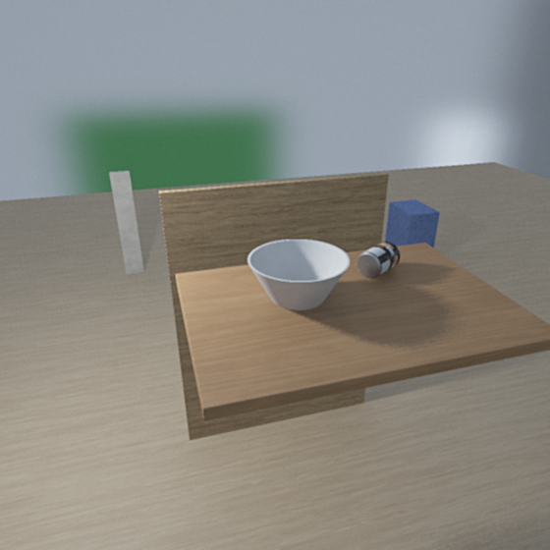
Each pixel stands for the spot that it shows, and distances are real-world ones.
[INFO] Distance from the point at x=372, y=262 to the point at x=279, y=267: 24.7cm
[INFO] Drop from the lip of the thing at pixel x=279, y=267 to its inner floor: 10.0cm
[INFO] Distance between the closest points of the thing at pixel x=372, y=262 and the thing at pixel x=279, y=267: 9.6cm
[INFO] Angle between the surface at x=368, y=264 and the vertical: 0 deg
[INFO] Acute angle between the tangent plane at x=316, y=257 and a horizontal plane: 62 deg
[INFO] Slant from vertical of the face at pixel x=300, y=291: 28 deg
